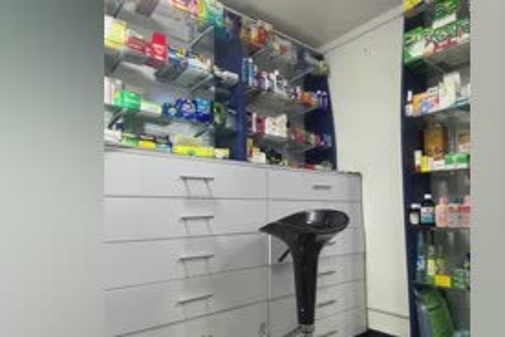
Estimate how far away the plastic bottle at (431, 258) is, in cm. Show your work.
Endpoints: (432, 233), (432, 284)
Physical size ≈ 28.7 cm
Size in the image = 284 - 233 = 51 px
Focal length ≈ 340 px
Distance = focal length · physical size / size in the image = 340 · 28.7 / 51 = 191.3 cm
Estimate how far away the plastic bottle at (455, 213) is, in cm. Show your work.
Endpoints: (454, 202), (453, 227)
Physical size ≈ 13.3 cm
Size in the image = √((454 - 453)² + (227 - 202)²) = 25 px
Distance = focal length · physical size / size in the image = 340 · 13.3 / 25 = 180.9 cm
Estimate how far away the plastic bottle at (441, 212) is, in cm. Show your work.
Endpoints: (441, 197), (441, 227)
Physical size ≈ 16.2 cm
Size in the image = 227 - 197 = 30 px
Distance = focal length · physical size / size in the image = 340 · 16.2 / 30 = 183.6 cm
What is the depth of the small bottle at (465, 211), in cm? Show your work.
Endpoints: (466, 195), (465, 227)
Physical size ≈ 16.8 cm
Size in the image = √((466 - 465)² + (227 - 195)²) = 32 px
Distance = focal length · physical size / size in the image = 340 · 16.8 / 32 = 178.5 cm
